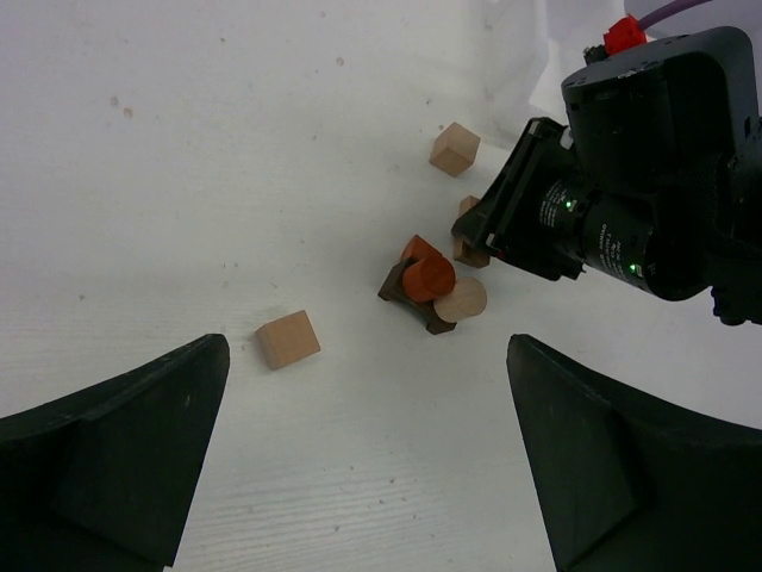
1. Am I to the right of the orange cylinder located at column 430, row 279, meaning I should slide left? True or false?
False.
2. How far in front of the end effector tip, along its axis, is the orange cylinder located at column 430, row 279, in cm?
14.7
